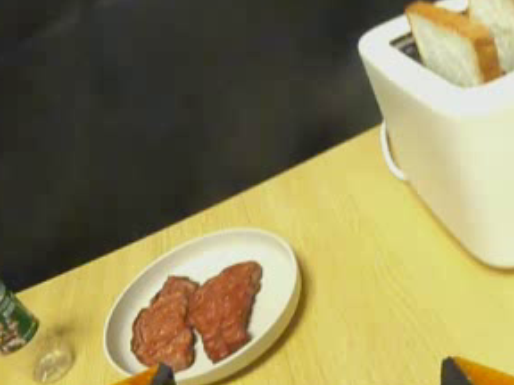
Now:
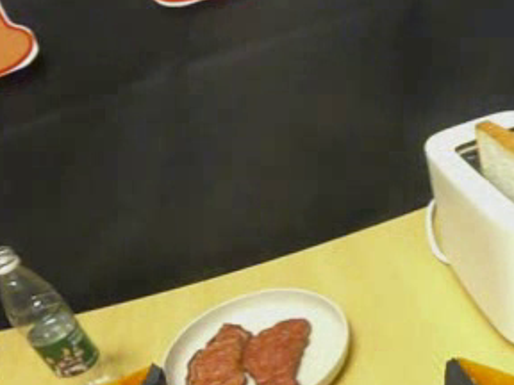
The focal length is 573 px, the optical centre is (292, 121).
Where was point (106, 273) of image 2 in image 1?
[46, 239]
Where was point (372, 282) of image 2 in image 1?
[324, 212]
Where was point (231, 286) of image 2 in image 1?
[176, 235]
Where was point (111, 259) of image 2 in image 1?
[49, 223]
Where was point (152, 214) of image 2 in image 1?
[87, 169]
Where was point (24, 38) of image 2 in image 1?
out of view
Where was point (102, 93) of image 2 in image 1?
[12, 44]
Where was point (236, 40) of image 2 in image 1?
out of view
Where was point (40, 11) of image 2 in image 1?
out of view
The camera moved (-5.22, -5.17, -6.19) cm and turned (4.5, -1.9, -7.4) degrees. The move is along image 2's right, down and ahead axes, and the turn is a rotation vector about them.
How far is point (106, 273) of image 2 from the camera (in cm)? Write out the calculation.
Same point in image 1: (46, 239)
Lens distortion: too large to triangulate
Depth ~ 73.9 cm
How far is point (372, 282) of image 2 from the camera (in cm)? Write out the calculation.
Same point in image 1: (324, 212)
Lens distortion: too large to triangulate
Depth ~ 61.0 cm
